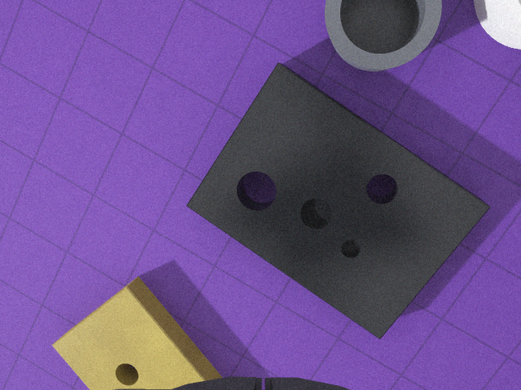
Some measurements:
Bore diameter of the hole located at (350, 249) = 0.7 centimetres
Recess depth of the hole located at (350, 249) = 0.3 centimetres
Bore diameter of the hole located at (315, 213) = 1.2 centimetres
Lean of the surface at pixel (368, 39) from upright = 90°
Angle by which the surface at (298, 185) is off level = 0°
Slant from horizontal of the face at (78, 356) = 0°
